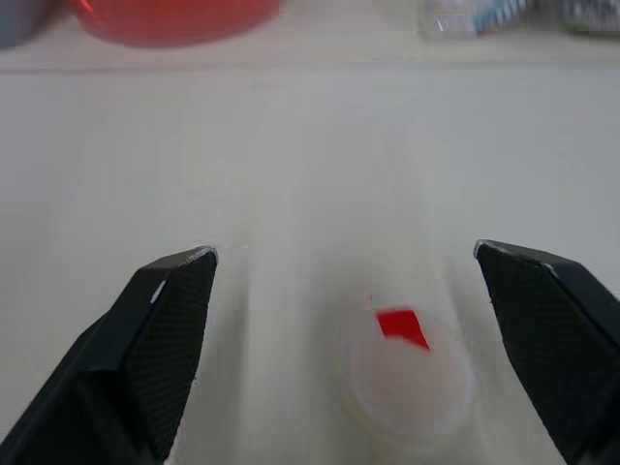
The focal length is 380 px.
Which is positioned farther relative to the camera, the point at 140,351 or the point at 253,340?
the point at 253,340

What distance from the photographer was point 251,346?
4.81 inches

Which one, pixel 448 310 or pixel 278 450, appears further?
pixel 448 310

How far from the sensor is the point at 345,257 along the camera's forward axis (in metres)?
0.14

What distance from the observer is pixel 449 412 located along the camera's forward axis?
0.10m

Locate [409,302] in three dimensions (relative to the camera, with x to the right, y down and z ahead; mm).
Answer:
(33, 25, 130)

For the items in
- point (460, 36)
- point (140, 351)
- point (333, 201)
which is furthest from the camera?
point (460, 36)

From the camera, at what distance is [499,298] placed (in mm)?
92

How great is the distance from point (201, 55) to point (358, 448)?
0.815 ft

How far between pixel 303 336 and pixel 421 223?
0.227ft

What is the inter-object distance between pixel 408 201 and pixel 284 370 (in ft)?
0.29

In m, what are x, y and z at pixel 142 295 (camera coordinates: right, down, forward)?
(-0.030, 0.012, 0.067)

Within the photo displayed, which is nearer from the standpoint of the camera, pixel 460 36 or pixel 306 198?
pixel 306 198

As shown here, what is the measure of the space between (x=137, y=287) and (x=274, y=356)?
0.203 feet

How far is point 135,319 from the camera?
0.06m

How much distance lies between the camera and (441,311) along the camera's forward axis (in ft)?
0.41

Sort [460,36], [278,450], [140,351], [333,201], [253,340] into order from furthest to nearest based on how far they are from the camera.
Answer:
[460,36]
[333,201]
[253,340]
[278,450]
[140,351]

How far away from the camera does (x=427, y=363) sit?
0.11 metres

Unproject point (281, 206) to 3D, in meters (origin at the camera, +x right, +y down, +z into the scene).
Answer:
(-0.013, -0.010, 0.163)

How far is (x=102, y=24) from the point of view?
0.24m

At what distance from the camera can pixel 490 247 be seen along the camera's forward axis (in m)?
0.10

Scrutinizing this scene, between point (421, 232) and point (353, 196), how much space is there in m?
0.03

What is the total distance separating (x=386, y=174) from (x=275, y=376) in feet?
0.34
